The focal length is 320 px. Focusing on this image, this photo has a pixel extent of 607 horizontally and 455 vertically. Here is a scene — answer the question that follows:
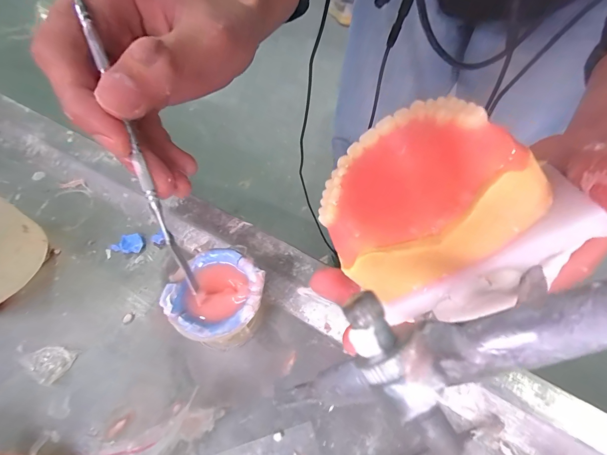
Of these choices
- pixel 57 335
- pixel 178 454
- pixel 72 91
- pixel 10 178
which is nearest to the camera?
pixel 72 91

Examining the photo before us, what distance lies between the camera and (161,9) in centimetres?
15.0

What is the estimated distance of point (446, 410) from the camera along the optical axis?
0.507 feet

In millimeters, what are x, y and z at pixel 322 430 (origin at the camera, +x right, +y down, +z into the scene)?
(9, 97, 150)

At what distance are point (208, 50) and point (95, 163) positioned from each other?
0.500 feet

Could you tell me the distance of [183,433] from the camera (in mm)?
150

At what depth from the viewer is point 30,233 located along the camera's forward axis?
186mm

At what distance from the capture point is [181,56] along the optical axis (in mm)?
137

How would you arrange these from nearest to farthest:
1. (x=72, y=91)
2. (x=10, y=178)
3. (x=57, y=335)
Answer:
(x=72, y=91), (x=57, y=335), (x=10, y=178)

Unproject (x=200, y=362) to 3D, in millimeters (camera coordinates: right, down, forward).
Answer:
(-55, 71, 167)

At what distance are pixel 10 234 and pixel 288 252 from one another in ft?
0.505

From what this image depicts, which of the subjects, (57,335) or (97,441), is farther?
(57,335)

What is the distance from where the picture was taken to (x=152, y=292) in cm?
19.0

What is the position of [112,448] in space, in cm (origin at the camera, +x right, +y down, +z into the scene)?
(-8.8, 10.3, 14.7)

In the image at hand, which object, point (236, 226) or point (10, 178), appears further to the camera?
point (10, 178)

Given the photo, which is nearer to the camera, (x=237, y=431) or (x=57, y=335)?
(x=237, y=431)

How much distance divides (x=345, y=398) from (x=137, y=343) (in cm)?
11.5

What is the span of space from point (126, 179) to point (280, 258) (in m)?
0.133

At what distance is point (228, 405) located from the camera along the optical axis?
0.516 ft

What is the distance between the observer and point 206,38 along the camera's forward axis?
0.145 m

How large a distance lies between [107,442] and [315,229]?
99.0cm

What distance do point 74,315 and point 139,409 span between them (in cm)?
6.9

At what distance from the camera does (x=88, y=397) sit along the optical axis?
0.160 metres
